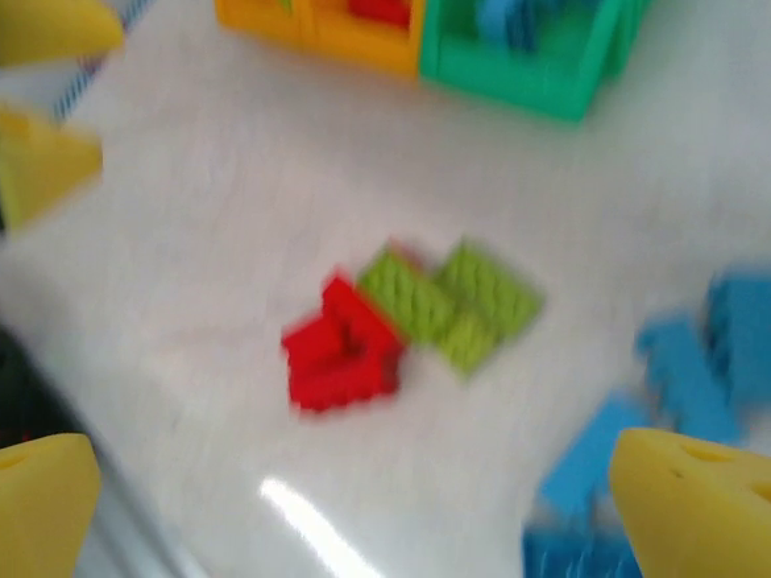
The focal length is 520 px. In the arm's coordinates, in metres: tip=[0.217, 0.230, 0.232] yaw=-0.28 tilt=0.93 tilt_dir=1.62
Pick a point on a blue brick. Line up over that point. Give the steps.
Blue brick: pixel (576, 482)
Spot straight below the gripper: (516, 475)
Error right in the picture ≈ 0.031 m
Error up in the picture ≈ -0.005 m
Picture right, in the arm's axes = (cos(yaw), sin(yaw)) = (cos(-0.28), sin(-0.28)) = (0.961, -0.276)
Picture up, in the arm's axes = (-sin(yaw), cos(yaw)) = (0.276, 0.961)
Move = error right × picture right + error up × picture up = 0.031 × (0.961, -0.276) + (-0.005) × (0.276, 0.961) = (0.028, -0.013) m
New position = tip + move = (0.217, 0.230) + (0.028, -0.013) = (0.245, 0.217) m
Distance to move = √(0.028² + (-0.013)²) = 0.031 m
Already lined up (within 0.02 m)? 0.031 ≥ 0.02, so no
